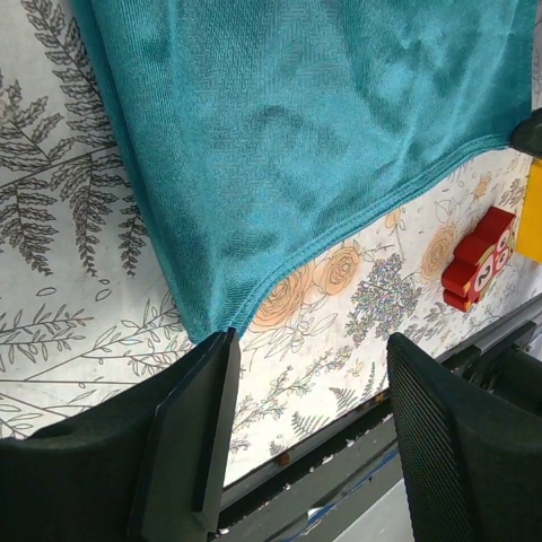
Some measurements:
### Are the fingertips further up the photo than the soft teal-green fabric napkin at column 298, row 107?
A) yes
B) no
B

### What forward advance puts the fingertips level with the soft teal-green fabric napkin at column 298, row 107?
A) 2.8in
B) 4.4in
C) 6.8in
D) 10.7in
A

